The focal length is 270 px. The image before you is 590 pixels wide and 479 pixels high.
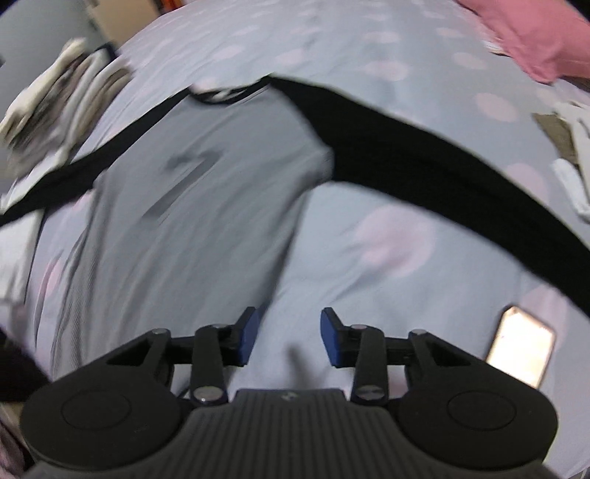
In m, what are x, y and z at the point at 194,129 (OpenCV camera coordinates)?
(-0.146, -0.174, 0.377)

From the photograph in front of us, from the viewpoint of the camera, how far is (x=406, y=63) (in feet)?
1.211

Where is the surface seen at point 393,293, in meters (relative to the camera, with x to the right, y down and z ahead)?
(0.089, 0.043, 0.222)

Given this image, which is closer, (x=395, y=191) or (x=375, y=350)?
(x=375, y=350)

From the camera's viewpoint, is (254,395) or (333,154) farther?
(333,154)

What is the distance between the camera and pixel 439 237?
0.233 metres

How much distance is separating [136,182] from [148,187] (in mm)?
35

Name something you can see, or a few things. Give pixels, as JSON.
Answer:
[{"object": "phone", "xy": [522, 346]}]

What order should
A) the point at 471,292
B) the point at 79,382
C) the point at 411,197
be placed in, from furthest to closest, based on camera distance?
the point at 411,197 → the point at 471,292 → the point at 79,382

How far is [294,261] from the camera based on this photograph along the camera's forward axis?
253mm

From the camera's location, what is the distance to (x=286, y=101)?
1.152 ft

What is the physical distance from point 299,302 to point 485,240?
0.628 ft

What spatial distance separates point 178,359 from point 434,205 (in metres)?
0.258

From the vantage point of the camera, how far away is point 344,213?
263mm

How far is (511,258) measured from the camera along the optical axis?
0.675 ft

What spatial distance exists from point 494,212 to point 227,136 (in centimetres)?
34.5

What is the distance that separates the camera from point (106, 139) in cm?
44.2

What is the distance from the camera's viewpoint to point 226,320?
23.8 cm
